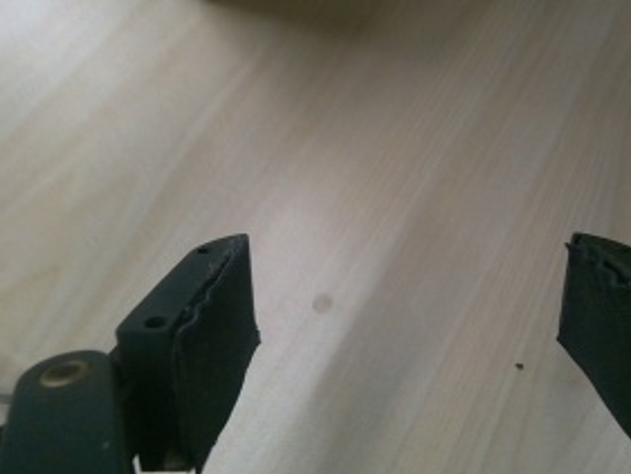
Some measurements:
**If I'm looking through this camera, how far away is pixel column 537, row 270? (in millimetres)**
160 millimeters.

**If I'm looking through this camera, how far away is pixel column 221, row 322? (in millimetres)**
86 millimeters.

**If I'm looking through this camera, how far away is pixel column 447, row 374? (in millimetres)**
151 millimeters.

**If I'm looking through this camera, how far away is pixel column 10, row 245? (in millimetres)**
182 millimeters.

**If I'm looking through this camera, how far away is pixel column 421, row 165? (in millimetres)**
178 millimeters.

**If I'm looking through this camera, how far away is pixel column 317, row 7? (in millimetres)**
210 millimeters.

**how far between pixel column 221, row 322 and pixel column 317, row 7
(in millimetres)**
169 millimeters.

